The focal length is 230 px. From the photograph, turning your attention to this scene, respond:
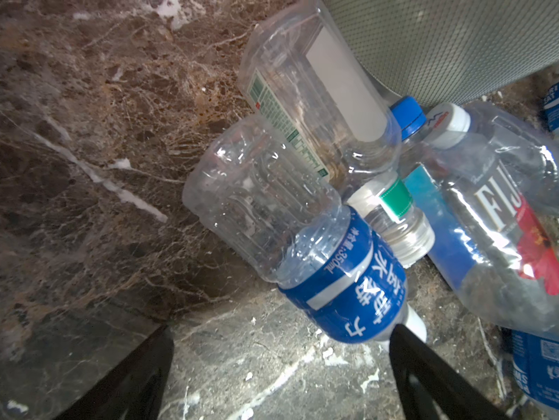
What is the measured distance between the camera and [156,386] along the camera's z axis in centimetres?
8.5

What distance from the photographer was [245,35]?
181 mm

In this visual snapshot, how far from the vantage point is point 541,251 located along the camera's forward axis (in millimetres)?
156

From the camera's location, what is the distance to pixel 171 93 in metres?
0.159

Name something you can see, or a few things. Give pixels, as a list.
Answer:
- blue-labelled clear plastic bottle (343,291)

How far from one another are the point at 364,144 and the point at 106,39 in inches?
6.96

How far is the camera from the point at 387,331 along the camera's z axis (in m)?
0.124

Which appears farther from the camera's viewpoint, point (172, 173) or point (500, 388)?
point (500, 388)

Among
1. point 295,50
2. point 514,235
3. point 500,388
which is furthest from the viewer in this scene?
point 500,388

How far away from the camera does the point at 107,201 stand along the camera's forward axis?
0.463 ft

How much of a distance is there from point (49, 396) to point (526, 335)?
0.349m

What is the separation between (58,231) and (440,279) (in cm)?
28.4

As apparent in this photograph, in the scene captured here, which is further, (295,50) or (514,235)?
(514,235)

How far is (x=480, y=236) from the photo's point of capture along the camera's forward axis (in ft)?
0.509

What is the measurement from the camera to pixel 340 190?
5.75 inches

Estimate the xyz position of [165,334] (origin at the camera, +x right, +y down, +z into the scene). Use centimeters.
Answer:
(-4.4, 4.5, 9.2)

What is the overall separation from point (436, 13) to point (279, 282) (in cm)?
17.9

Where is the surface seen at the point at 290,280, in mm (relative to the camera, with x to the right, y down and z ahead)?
(5, 30, 109)
